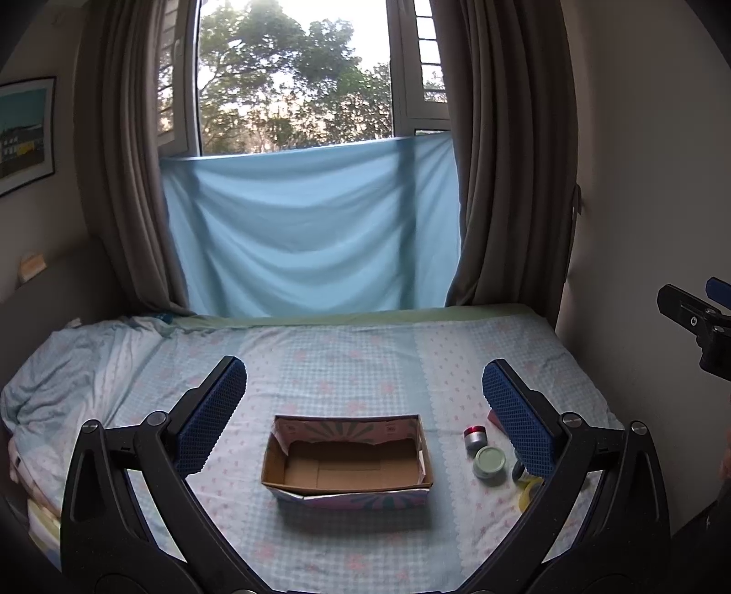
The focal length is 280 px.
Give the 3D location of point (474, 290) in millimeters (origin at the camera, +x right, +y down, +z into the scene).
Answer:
(415, 43, 1036)

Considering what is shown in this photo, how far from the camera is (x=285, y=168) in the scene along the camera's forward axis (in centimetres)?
103.2

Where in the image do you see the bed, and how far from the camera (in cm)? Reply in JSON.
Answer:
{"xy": [357, 361], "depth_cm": 82.7}

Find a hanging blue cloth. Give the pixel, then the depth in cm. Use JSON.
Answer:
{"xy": [311, 229], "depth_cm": 113.4}

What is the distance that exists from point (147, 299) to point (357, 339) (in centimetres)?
96.1

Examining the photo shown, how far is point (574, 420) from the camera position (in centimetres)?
6.1

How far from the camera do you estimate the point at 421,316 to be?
39.31 inches

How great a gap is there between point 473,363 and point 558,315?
21.77 inches

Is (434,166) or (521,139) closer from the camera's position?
(521,139)

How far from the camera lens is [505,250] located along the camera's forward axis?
93.1cm

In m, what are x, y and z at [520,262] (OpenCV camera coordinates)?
(0.594, -0.067, 0.972)

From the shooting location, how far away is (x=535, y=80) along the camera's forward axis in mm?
659

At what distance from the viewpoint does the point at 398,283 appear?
4.087 feet

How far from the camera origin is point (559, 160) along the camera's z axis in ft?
2.57

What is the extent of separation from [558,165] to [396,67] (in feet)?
2.35

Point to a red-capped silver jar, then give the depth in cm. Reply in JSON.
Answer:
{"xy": [475, 437], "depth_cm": 51.9}

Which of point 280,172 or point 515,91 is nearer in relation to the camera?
point 515,91

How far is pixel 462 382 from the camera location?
714mm

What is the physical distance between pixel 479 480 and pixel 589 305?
30.12 inches

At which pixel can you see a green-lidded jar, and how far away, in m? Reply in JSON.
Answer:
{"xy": [489, 461], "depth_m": 0.465}

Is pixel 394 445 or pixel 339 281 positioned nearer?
pixel 394 445
